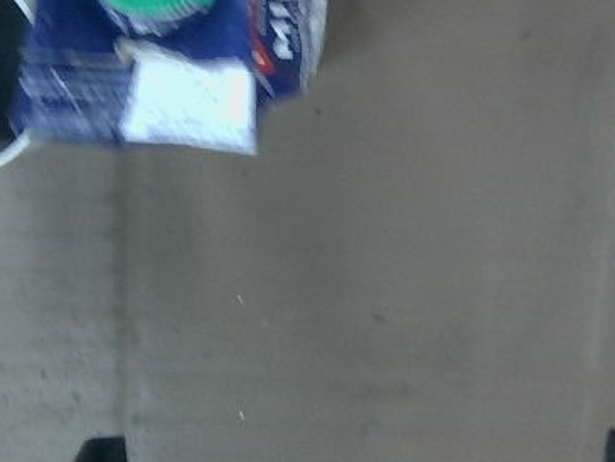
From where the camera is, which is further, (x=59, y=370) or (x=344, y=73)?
(x=59, y=370)

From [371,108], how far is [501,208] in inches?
3.24

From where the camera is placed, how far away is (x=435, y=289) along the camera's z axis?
405 mm

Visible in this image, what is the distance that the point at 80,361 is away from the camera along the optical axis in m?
0.42

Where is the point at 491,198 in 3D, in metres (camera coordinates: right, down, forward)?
(0.092, -0.017, 0.393)

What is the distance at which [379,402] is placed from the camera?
1.386 ft

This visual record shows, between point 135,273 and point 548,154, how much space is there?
21.8cm

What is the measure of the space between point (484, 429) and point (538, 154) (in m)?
0.15

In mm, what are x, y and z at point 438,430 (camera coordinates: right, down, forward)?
(70, 105, 425)

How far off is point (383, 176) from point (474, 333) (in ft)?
0.31

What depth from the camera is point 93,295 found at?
41.2 centimetres

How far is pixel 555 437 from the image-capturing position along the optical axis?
1.392 feet

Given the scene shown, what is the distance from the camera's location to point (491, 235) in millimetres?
397

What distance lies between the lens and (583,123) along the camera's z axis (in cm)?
38.2

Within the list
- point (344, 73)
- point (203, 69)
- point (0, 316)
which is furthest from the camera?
point (0, 316)

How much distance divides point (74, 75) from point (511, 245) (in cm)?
26.0

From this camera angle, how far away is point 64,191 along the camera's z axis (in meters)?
0.40

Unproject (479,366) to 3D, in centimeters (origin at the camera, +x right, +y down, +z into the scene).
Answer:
(9.0, 7.0, 41.6)

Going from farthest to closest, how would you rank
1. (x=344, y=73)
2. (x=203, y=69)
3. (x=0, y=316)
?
(x=0, y=316) > (x=344, y=73) > (x=203, y=69)

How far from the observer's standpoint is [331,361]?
0.42m

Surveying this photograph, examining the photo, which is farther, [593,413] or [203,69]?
[593,413]

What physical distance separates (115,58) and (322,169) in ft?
0.66
